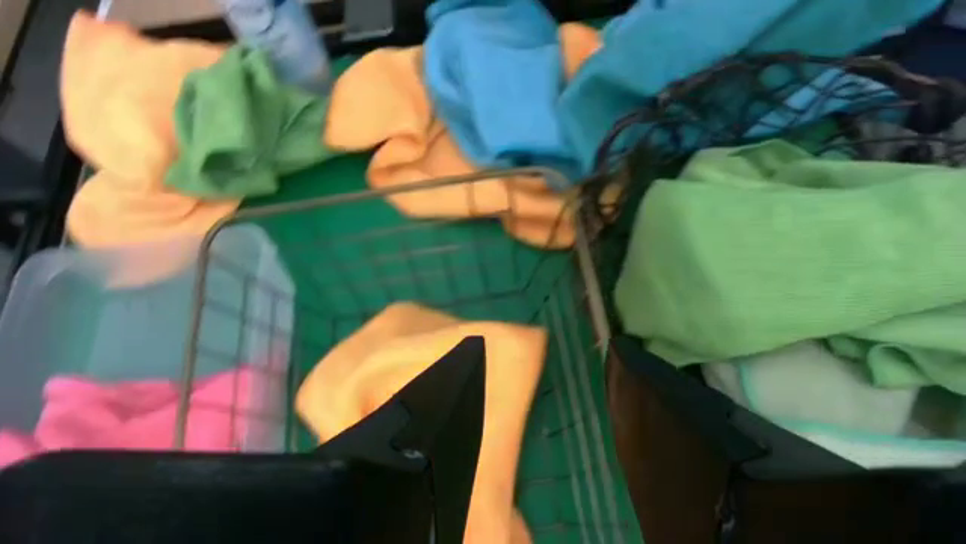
gap between jaw tips and the lime green towel @ (x=249, y=121)? [millimeters] Number only. -> 358
gap between jaw tips and the blue towel @ (x=491, y=52)? [millimeters] Number only. -> 387
gap between jaw tips and the orange towel @ (x=381, y=357)? [millimeters] Number only. -> 198
